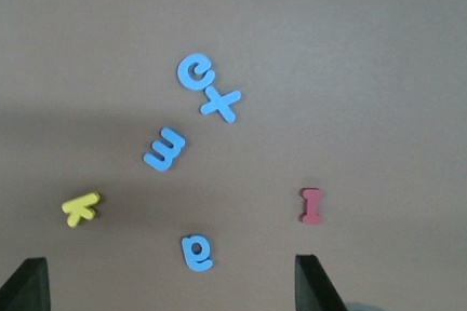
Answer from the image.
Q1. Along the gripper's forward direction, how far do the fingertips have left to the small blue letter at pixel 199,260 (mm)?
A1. Roughly 202 millimeters.

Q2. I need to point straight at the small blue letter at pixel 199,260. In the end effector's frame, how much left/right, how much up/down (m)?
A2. It's 0.012 meters to the right and 0.100 meters down.

